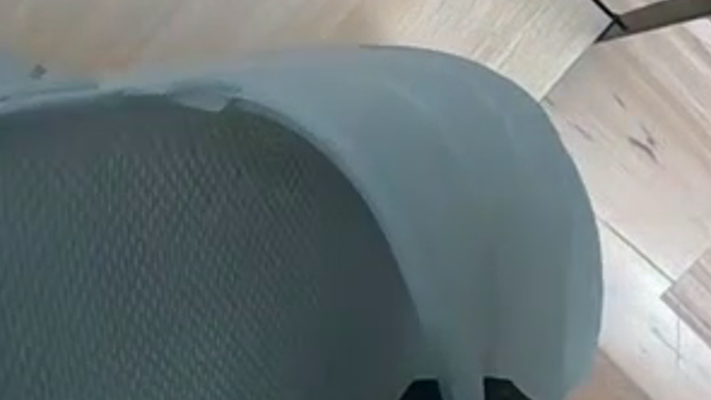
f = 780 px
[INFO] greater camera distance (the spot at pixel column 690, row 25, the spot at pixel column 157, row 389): The spot at pixel column 690, row 25
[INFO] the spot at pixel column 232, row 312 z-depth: 0.143 m
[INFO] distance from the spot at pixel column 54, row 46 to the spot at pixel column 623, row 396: 0.257 m
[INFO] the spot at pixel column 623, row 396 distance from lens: 0.323 m
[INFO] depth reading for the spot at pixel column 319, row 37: 0.264 m
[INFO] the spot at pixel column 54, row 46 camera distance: 0.266 m
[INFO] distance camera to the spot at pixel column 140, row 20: 0.264 m
